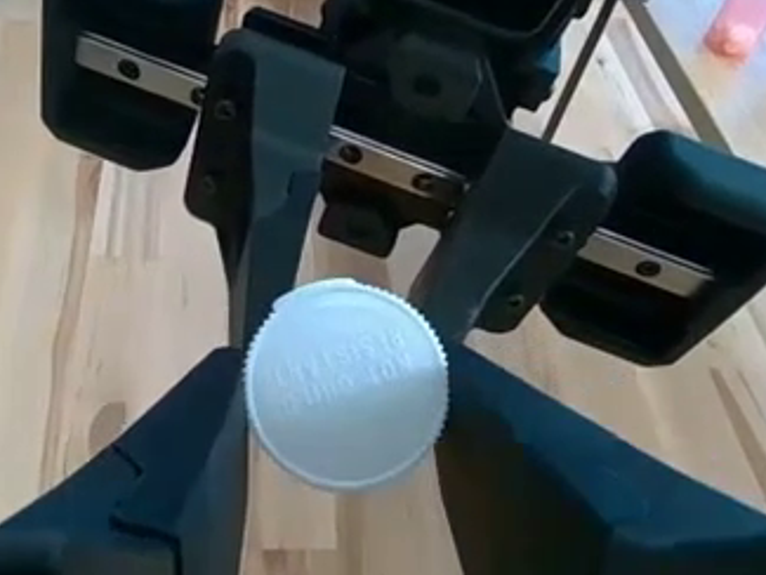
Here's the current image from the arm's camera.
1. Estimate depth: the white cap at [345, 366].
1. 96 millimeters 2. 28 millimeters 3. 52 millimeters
1. 96 millimeters
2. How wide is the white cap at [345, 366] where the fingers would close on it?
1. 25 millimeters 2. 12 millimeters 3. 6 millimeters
1. 25 millimeters
